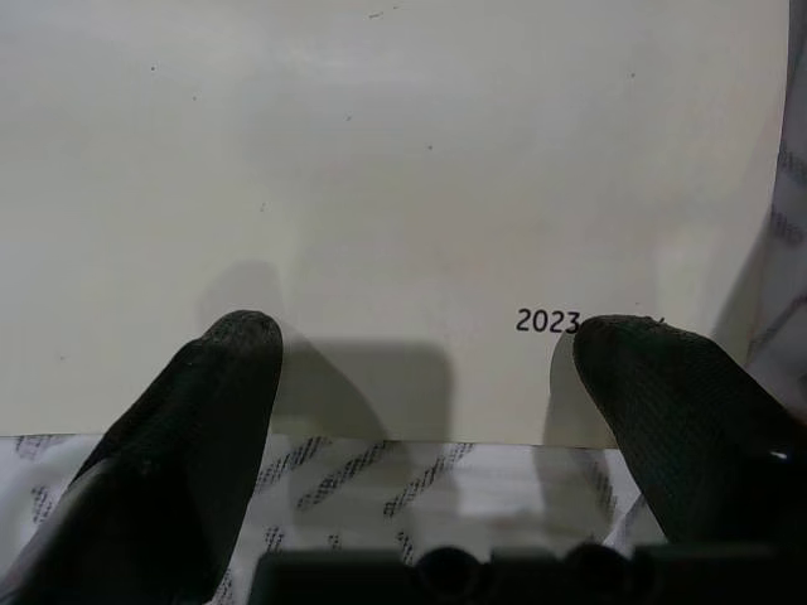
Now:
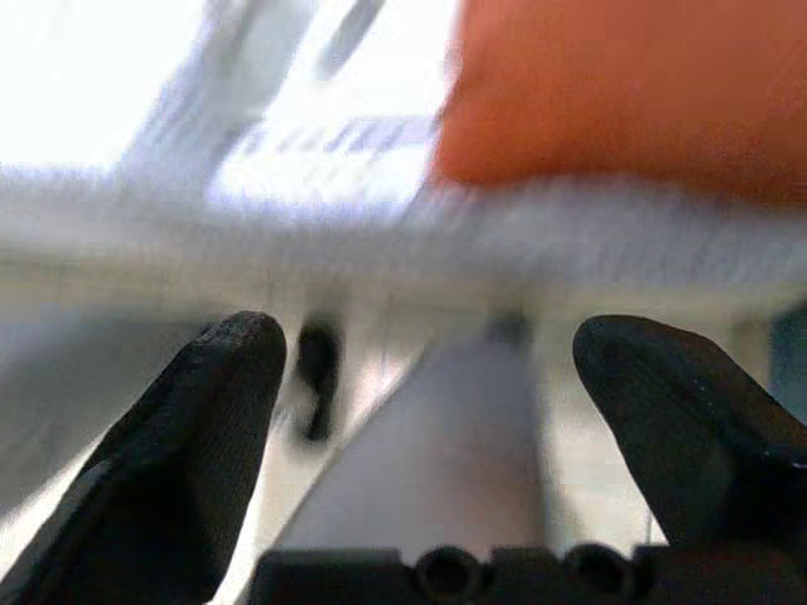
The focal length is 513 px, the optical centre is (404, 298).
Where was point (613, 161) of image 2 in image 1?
out of view
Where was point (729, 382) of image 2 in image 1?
on the gripper
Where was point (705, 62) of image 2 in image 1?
out of view
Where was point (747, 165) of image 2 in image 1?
out of view
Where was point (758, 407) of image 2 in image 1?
on the gripper
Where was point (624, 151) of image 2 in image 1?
out of view
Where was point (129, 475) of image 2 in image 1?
on the gripper
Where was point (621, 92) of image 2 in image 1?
out of view
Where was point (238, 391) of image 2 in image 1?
on the gripper
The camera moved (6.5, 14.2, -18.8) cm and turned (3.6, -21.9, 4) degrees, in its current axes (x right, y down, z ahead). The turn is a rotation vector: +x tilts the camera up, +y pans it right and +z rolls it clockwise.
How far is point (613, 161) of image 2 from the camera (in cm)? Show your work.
In image 1: out of view, so can't triangulate
Depth by eye ~ 16.5 cm
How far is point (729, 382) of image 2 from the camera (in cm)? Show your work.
In image 1: it moves with the camera, so can't triangulate
Depth by eye ~ 7.0 cm
